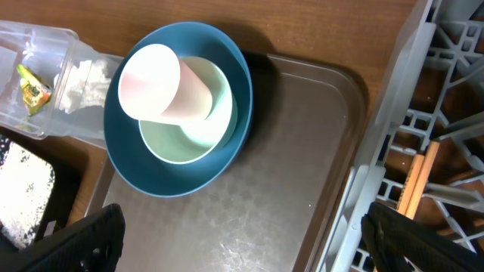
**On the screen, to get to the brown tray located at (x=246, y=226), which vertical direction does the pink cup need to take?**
Down.

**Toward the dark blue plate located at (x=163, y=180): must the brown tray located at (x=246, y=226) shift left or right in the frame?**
Left.

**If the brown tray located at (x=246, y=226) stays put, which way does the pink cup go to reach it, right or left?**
Right.

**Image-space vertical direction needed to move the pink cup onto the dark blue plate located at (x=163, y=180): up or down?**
Down.

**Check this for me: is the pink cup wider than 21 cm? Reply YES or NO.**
NO.

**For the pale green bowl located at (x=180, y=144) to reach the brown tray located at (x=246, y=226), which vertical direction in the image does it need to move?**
Down.

